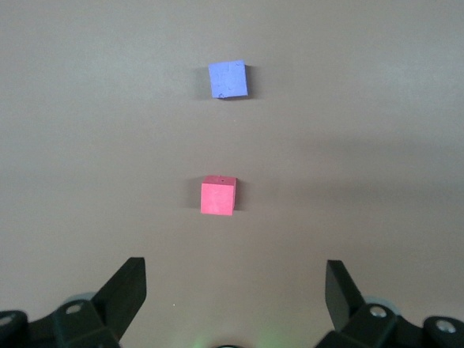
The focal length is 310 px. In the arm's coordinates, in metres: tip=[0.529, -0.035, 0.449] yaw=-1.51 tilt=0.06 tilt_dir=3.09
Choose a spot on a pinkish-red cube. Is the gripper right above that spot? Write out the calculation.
Pinkish-red cube: pixel (218, 189)
Going straight down, the gripper lands at: (252, 158)
Gap right in the picture ≈ -0.062 m
Gap up in the picture ≈ -0.049 m
Picture right, in the arm's axes = (cos(yaw), sin(yaw)) = (cos(-1.51), sin(-1.51)) = (0.061, -0.998)
Picture up, in the arm's axes = (-sin(yaw), cos(yaw)) = (0.998, 0.061)
Move = gap right × picture right + gap up × picture up = -0.062 × (0.061, -0.998) + (-0.049) × (0.998, 0.061) = (-0.053, 0.059) m
New position = tip + move = (0.529, -0.035) + (-0.053, 0.059) = (0.476, 0.024) m
Length of the move = √((-0.053)² + 0.059²) = 0.079 m
Lined up (within 0.02 m)? 0.079 ≥ 0.02, so no
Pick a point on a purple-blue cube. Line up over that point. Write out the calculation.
Purple-blue cube: pixel (227, 75)
Going straight down, the gripper lands at: (252, 158)
Gap right in the picture ≈ -0.039 m
Gap up in the picture ≈ 0.154 m
Picture right, in the arm's axes = (cos(yaw), sin(yaw)) = (cos(-1.51), sin(-1.51)) = (0.061, -0.998)
Picture up, in the arm's axes = (-sin(yaw), cos(yaw)) = (0.998, 0.061)
Move = gap right × picture right + gap up × picture up = -0.039 × (0.061, -0.998) + 0.154 × (0.998, 0.061) = (0.151, 0.048) m
New position = tip + move = (0.529, -0.035) + (0.151, 0.048) = (0.680, 0.013) m
Length of the move = √(0.151² + 0.048²) = 0.158 m
Already lined up (within 0.02 m)? 0.158 ≥ 0.02, so no
